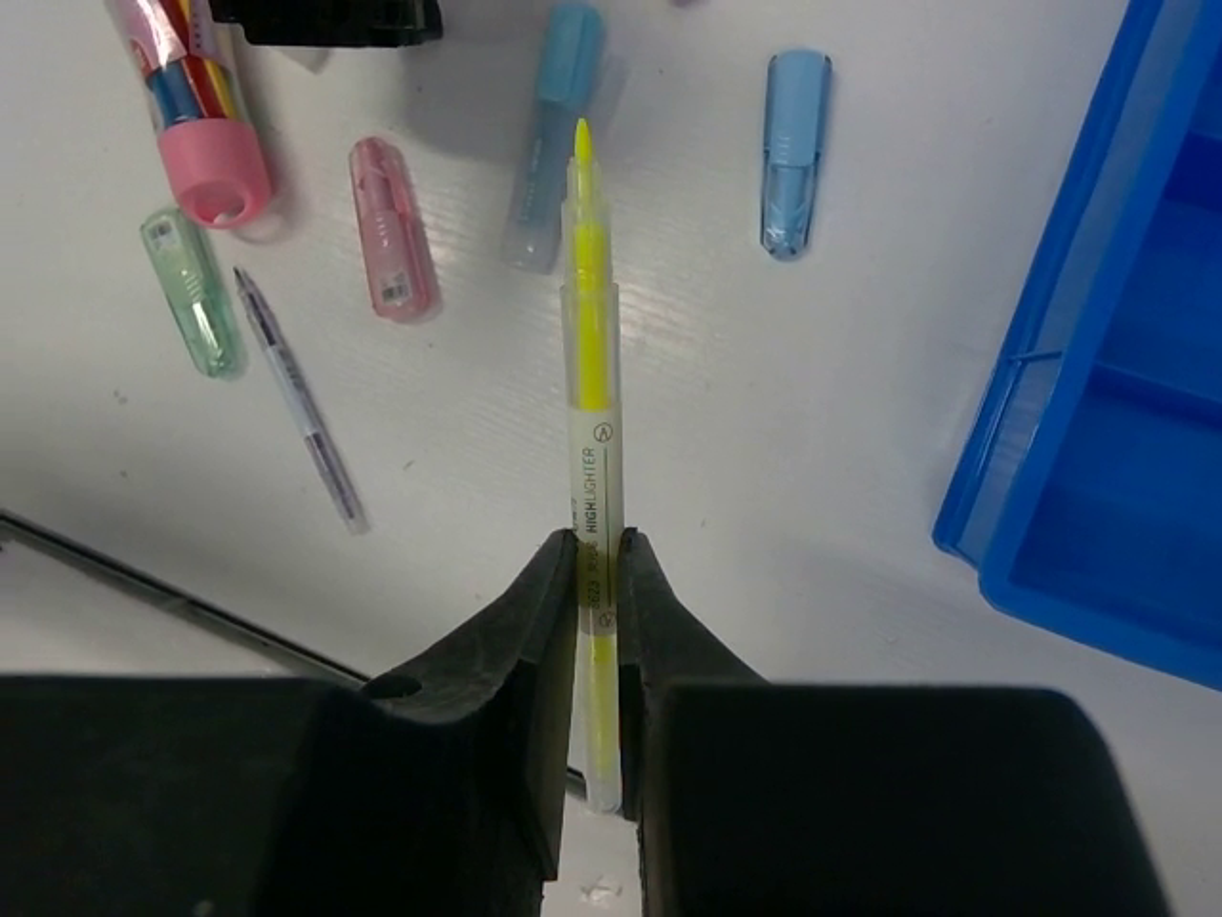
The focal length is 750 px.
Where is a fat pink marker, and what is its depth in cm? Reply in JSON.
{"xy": [405, 295], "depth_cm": 34.7}
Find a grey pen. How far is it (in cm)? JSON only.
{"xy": [325, 453], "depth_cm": 37.1}
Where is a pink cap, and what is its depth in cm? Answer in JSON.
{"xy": [214, 157], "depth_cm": 33.2}
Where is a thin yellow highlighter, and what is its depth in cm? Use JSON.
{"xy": [592, 297], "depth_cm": 12.6}
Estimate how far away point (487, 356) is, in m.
0.356
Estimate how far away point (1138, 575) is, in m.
0.314
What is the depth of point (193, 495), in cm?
38.5
